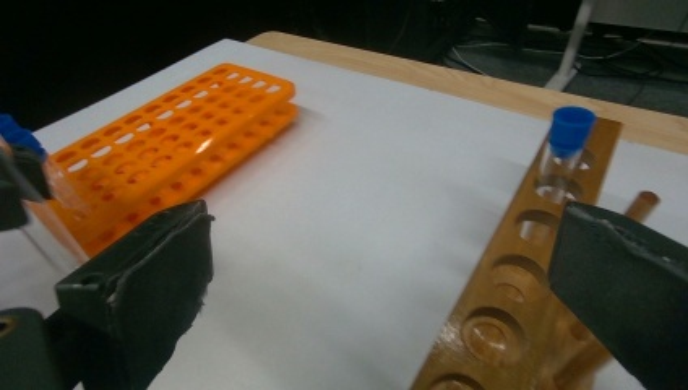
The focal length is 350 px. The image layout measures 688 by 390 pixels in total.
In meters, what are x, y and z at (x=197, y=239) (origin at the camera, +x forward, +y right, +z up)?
(0.076, -0.031, -0.009)

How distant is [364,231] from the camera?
0.918 feet

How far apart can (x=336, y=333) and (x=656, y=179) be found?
282mm

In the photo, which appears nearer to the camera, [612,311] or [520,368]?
[612,311]

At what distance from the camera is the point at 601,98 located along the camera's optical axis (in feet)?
4.564

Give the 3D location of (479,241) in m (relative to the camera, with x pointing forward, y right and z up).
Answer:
(0.261, 0.102, -0.034)

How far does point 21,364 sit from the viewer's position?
47 mm

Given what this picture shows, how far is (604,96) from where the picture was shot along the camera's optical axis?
139.4cm

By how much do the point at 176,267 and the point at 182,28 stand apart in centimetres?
126.8

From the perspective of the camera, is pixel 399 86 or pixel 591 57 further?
pixel 591 57

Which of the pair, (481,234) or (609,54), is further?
(609,54)

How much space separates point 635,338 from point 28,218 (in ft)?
0.664

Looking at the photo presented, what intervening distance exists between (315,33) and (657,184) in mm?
1522

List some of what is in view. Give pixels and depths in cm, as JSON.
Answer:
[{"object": "wooden rack", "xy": [502, 299], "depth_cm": 13.8}]

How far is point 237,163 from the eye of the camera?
14.18 inches

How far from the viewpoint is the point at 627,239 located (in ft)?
0.222

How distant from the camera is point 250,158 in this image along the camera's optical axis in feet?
1.194

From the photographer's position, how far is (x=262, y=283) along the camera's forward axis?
25.7 cm
